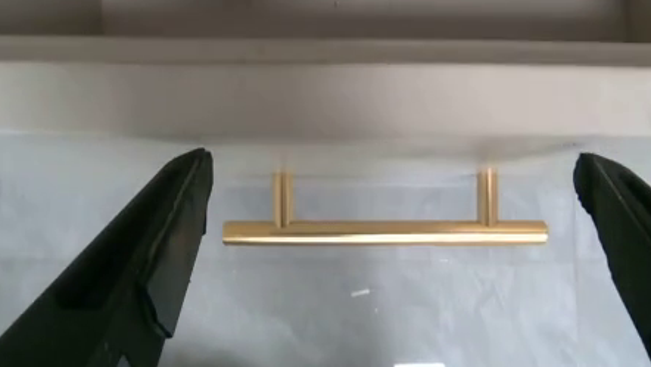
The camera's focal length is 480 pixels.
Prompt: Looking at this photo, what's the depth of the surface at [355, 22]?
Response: 27.5 cm

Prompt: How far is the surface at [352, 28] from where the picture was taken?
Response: 27.5 cm

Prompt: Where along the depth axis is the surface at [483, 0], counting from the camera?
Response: 27.0 cm

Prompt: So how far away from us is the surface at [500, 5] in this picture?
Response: 26.9 cm

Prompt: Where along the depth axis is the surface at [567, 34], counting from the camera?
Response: 26.7 cm

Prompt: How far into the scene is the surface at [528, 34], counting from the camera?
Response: 26.8 cm

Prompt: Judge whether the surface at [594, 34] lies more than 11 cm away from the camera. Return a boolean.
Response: true

